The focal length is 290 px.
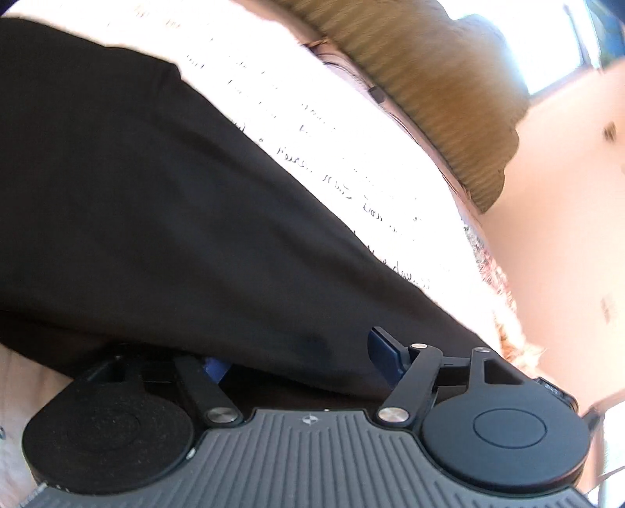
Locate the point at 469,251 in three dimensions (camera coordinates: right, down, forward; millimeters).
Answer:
(412, -27, 659)

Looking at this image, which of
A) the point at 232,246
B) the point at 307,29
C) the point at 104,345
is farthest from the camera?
the point at 307,29

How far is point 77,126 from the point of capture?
12.0cm

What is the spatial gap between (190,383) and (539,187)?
2.563m

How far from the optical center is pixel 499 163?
1621 millimetres

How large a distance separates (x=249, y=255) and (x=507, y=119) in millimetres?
1910

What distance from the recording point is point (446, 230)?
57.5 cm

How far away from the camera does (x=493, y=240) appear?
1.956 m

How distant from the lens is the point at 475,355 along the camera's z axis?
86 mm

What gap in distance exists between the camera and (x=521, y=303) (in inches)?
64.43

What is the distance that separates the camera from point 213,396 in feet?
0.230

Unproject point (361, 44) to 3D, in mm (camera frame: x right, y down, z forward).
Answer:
(244, -988, 1032)

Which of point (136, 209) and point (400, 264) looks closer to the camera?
point (136, 209)

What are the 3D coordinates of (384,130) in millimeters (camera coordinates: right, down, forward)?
(171, -294, 587)

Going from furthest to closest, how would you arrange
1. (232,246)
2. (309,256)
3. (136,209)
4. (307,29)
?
(307,29) > (309,256) > (232,246) > (136,209)

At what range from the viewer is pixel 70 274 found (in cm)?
9.8

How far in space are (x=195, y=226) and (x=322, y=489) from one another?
0.481 ft

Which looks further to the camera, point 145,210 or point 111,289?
point 145,210

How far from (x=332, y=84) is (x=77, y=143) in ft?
1.669

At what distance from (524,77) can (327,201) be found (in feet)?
5.698

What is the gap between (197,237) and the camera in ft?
0.501

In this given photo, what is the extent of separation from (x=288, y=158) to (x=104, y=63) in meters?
0.191

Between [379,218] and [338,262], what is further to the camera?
[379,218]
